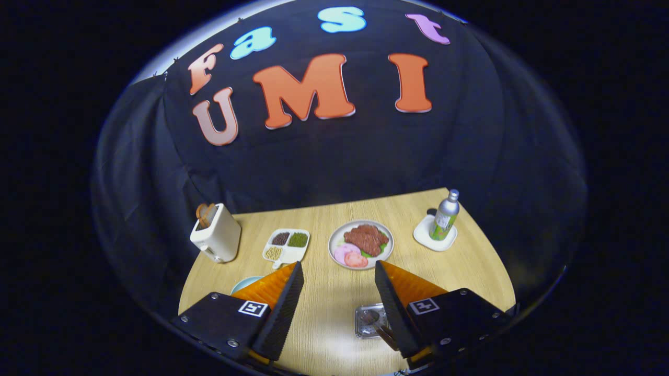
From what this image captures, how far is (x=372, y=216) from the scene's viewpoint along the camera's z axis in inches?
25.63

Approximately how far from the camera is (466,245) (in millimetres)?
421

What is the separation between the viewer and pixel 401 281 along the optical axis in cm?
10.1

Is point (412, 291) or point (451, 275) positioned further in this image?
point (451, 275)

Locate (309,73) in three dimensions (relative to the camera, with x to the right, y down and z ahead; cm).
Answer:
(-10.6, -48.8, 44.9)

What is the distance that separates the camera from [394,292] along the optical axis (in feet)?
0.281

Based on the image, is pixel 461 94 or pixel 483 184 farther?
pixel 483 184

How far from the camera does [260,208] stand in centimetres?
91.5

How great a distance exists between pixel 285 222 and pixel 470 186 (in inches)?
36.97

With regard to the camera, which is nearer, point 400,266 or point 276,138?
point 400,266

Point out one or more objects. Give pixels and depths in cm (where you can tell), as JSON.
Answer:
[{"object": "pale blue plate", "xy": [244, 283]}, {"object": "white coaster", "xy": [424, 234], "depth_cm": 51.1}, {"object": "white toaster", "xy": [217, 234], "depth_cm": 46.9}, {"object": "wire cutlery holder", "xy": [366, 328]}, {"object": "metal bottle", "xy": [445, 215], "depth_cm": 40.6}]

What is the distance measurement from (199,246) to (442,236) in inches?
32.05

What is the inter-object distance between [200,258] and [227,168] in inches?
20.97

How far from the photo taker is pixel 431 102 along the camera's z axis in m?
0.487

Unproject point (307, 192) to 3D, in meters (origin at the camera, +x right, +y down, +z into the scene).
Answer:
(-0.155, -0.011, 0.816)

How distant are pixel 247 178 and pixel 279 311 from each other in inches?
33.40

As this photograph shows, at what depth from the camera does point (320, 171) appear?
2.396 ft

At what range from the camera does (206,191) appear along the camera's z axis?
0.841 meters
